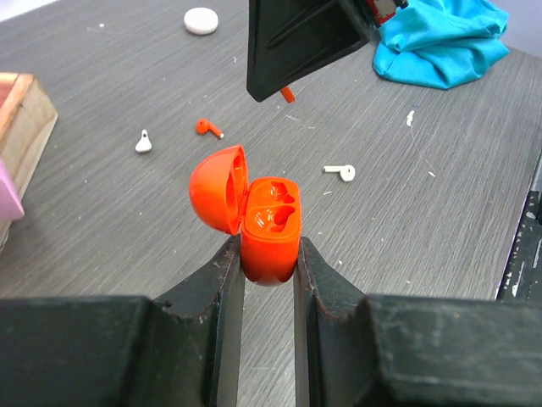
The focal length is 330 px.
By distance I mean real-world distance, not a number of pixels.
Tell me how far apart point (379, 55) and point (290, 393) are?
446 millimetres

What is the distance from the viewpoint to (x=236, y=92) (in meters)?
0.418

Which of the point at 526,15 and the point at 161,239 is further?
the point at 526,15

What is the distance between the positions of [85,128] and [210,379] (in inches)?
14.71

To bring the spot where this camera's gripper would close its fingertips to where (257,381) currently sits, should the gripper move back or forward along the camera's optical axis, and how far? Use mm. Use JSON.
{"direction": "forward", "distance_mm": 88}

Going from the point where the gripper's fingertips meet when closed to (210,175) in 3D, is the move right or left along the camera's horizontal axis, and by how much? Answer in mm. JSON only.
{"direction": "left", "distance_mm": 17}

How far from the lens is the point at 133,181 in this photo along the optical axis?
0.329 meters

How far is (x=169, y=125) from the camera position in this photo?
14.85 inches

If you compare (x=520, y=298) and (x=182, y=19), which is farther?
(x=182, y=19)

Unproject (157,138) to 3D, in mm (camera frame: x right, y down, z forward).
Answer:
(-125, -73, 364)

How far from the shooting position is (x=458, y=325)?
0.108 ft

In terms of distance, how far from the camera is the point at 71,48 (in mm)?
445

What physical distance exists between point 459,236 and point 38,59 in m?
0.543

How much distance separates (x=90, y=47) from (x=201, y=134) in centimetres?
23.1

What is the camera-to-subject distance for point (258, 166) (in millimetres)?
352

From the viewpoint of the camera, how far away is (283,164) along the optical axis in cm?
35.6

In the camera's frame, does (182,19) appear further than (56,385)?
Yes

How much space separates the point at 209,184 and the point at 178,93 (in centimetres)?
34.3

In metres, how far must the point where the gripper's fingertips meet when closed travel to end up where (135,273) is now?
0.173

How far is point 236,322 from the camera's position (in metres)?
0.114

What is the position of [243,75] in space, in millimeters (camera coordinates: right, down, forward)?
(-37, -172, 440)

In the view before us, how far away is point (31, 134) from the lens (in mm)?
323

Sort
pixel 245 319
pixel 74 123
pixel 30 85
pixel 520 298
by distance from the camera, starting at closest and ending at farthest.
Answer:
1. pixel 245 319
2. pixel 520 298
3. pixel 30 85
4. pixel 74 123

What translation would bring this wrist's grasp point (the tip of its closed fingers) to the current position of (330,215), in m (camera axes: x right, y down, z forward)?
(0.060, -0.006, 0.173)

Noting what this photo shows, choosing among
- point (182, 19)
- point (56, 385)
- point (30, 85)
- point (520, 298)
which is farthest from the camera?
point (182, 19)

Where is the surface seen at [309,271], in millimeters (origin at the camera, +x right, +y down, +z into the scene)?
(12, 20, 100)

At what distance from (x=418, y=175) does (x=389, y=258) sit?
0.371 feet
